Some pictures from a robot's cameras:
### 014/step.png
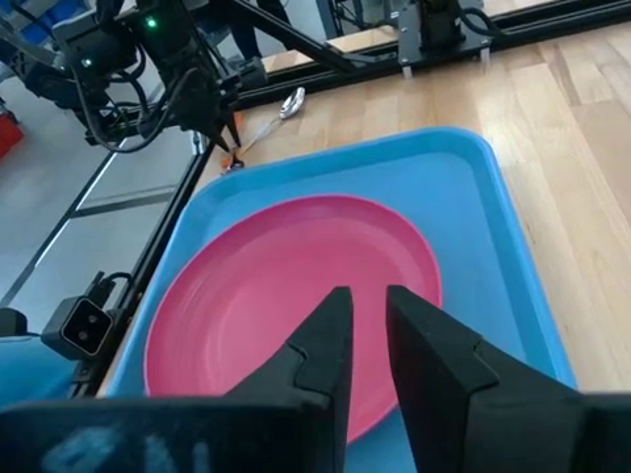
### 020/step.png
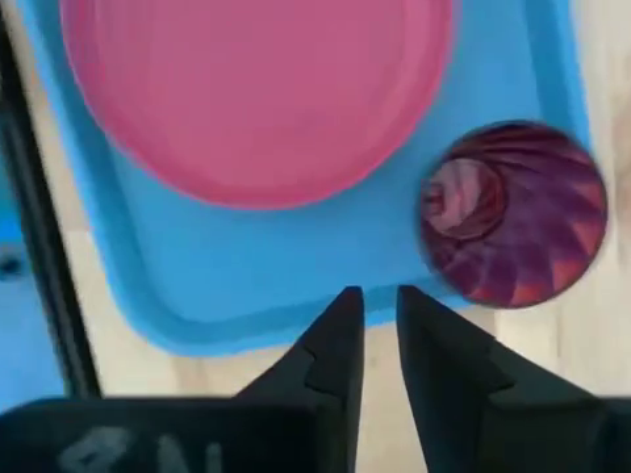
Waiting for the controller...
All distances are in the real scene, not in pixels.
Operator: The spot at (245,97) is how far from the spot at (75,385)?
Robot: A straight line from the spot at (75,385) to the spot at (245,97) would be 10.4 in long.
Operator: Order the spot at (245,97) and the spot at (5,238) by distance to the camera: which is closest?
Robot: In the depth comparison of the spot at (245,97) and the spot at (5,238), the closer one is the spot at (245,97).
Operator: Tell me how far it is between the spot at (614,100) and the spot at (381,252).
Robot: The spot at (614,100) and the spot at (381,252) sit about 7.6 in from each other.
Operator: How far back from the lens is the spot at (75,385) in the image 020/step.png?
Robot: From where the picture was taken, the spot at (75,385) in the image 020/step.png is about 13.6 in away.
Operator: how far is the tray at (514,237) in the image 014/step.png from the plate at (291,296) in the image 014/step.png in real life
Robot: The tray at (514,237) in the image 014/step.png lies at a distance from the plate at (291,296) in the image 014/step.png of about 7.8 in.
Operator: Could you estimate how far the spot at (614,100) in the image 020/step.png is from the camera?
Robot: The camera sees the spot at (614,100) in the image 020/step.png at a depth of 10.9 in.
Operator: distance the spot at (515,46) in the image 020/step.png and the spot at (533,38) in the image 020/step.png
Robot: The spot at (515,46) in the image 020/step.png and the spot at (533,38) in the image 020/step.png sit about 0.4 in from each other.
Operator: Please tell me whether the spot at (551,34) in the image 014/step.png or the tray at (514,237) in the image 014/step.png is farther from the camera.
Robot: Of the spot at (551,34) in the image 014/step.png and the tray at (514,237) in the image 014/step.png, the one with the larger depth is the spot at (551,34) in the image 014/step.png.
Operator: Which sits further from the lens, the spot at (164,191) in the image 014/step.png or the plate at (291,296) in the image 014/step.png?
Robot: Given the plate at (291,296) in the image 014/step.png and the spot at (164,191) in the image 014/step.png, the farther one from the lens is the spot at (164,191) in the image 014/step.png.
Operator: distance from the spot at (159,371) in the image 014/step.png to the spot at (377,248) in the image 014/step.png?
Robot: Taking depth into account, the spot at (159,371) in the image 014/step.png and the spot at (377,248) in the image 014/step.png are 8.3 in apart.
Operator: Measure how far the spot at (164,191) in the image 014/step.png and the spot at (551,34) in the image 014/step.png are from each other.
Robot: Between the spot at (164,191) in the image 014/step.png and the spot at (551,34) in the image 014/step.png, the distance is 83.2 in.
